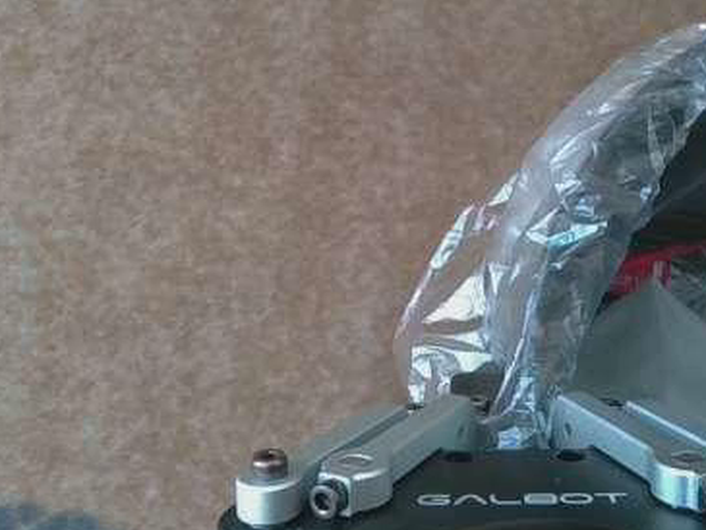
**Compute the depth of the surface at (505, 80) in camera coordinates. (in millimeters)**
532 mm

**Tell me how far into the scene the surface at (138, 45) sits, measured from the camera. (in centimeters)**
51.6 cm

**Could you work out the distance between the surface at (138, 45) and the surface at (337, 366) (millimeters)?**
249 mm

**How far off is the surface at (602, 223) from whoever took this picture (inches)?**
6.4 in

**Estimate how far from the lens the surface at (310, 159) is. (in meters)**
0.504 m

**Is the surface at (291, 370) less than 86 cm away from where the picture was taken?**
Yes

